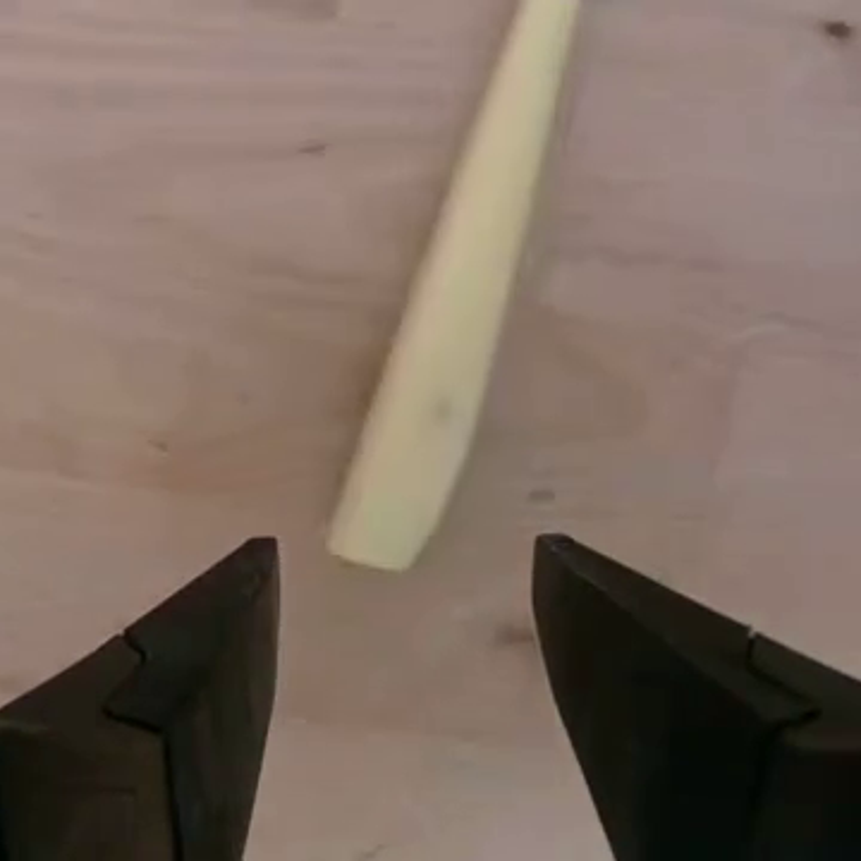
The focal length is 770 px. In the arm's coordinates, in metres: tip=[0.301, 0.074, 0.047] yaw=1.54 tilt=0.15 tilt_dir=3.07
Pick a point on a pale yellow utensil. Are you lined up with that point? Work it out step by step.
Pale yellow utensil: at (424, 417)
Going straight down, the gripper lands at: (379, 478)
Gap right in the image ≈ 0.009 m
Gap up in the image ≈ 0.012 m
Image right, in the arm's axes = (cos(yaw), sin(yaw)) = (cos(1.54), sin(1.54)) = (0.031, 1.000)
Image up, in the arm's axes = (-sin(yaw), cos(yaw)) = (-1.000, 0.031)
Move = gap right * image right + gap up * image up = 0.009 * (0.031, 1.000) + 0.012 * (-1.000, 0.031) = (-0.012, 0.009) m
Target = tip + move = (0.301, 0.074) + (-0.012, 0.009) = (0.289, 0.083) m
Distance to move = sqrt((-0.012)^2 + 0.009^2) = 0.015 m
Lined up (within 0.02 m)? 0.015 < 0.02, so yes
